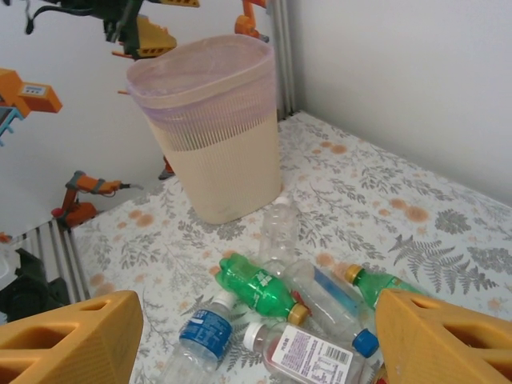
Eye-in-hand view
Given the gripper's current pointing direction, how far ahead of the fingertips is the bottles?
28.8 centimetres

